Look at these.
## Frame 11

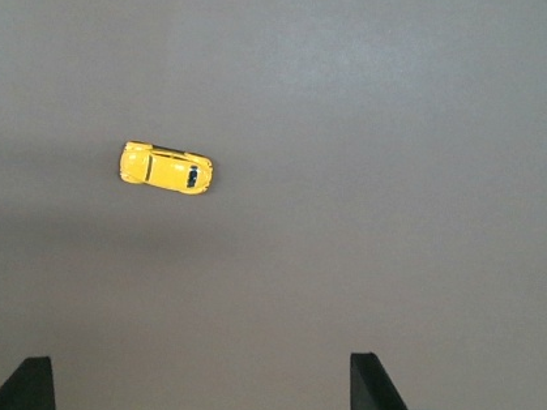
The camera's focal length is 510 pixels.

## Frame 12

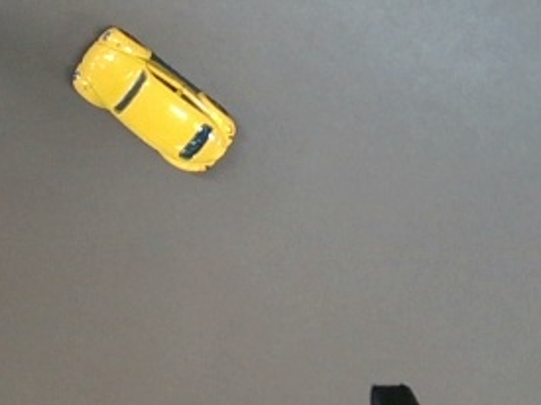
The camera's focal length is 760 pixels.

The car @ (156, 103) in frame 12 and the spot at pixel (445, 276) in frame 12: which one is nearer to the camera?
the car @ (156, 103) in frame 12
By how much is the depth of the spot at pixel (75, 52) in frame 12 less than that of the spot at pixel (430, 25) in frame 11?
0.106 m
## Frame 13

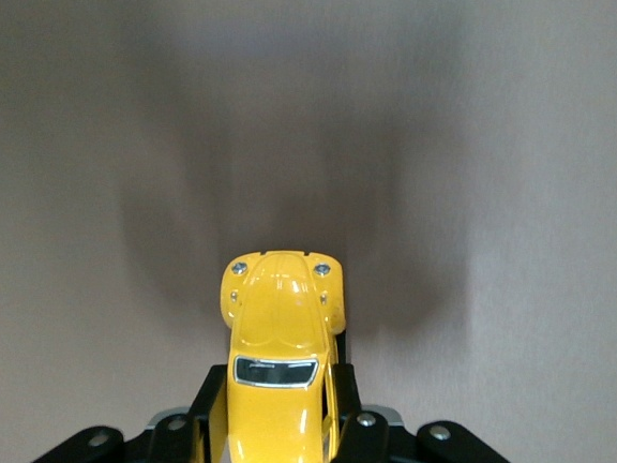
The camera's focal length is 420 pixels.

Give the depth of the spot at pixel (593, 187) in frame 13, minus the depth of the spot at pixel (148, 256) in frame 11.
-0.467 m
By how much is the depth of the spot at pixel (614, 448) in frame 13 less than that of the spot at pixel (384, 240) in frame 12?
0.352 m
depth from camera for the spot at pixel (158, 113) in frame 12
0.436 m
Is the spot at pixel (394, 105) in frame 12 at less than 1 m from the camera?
yes
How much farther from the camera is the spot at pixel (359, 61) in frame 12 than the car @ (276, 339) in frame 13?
0.335 m
